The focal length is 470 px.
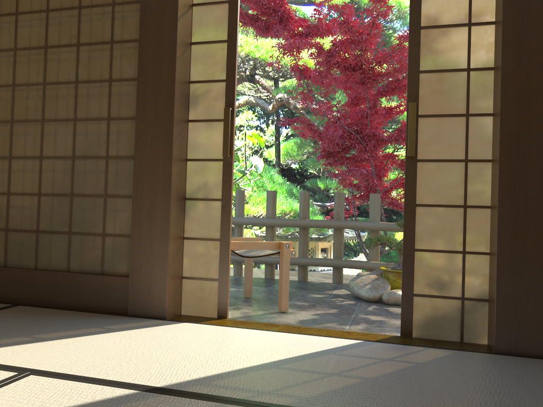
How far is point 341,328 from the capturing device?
3167 millimetres

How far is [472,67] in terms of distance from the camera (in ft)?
8.44

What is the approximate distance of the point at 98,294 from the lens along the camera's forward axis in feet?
9.73

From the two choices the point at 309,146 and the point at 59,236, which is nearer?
the point at 59,236

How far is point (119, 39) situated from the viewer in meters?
3.04

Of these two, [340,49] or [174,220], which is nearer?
[174,220]

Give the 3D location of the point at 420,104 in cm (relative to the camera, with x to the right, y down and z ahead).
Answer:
(84, -56, 264)

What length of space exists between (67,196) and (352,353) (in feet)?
6.85

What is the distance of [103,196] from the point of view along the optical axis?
119 inches

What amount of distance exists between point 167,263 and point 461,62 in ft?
6.63

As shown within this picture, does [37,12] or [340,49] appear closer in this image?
[37,12]

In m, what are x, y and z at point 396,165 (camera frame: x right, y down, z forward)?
(1.66, -0.51, 6.27)

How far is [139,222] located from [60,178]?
0.72m

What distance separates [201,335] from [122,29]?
1995 millimetres

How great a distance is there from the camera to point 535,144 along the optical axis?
2.29 metres

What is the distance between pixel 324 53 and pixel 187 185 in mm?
2913

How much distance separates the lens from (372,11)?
4.62 m

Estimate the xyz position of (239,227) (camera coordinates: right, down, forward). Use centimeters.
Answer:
(-38, 28, 561)

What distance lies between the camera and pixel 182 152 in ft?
9.62

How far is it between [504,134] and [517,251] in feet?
1.91

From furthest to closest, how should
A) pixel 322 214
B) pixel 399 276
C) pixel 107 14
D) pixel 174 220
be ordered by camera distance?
pixel 322 214, pixel 399 276, pixel 107 14, pixel 174 220

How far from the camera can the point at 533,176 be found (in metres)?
2.29

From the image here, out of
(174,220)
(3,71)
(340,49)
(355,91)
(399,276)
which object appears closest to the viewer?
(174,220)
